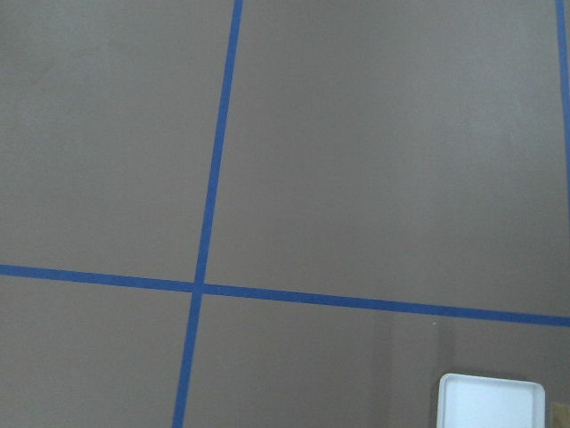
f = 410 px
Q: How far away does the point at (363, 146) sit from the point where this was shot in m? Use a full sentence.
A: The camera is separated from the point at (363, 146) by 0.461 m.
Q: Tell me the distance between the point at (363, 146) and the point at (356, 211). Use m. Use a full sentence.
A: From the point at (363, 146) to the point at (356, 211) it is 0.075 m.
Q: I'm checking: the point at (268, 339) further than 0.6 m from the camera?
A: no
Q: What's the distance from my viewpoint to the point at (73, 342) in m? Use a full sentence.
A: Seen from the camera, the point at (73, 342) lies at a depth of 0.399 m.
Q: Kindly provide the distance between the point at (540, 406) and the point at (227, 98). Use m. Use a full sentence.
A: The actual distance between the point at (540, 406) and the point at (227, 98) is close to 0.458 m.
Q: please estimate depth for the point at (540, 406)
Use m. Use a full sentence.
A: The point at (540, 406) lies at roughly 0.416 m from the camera.
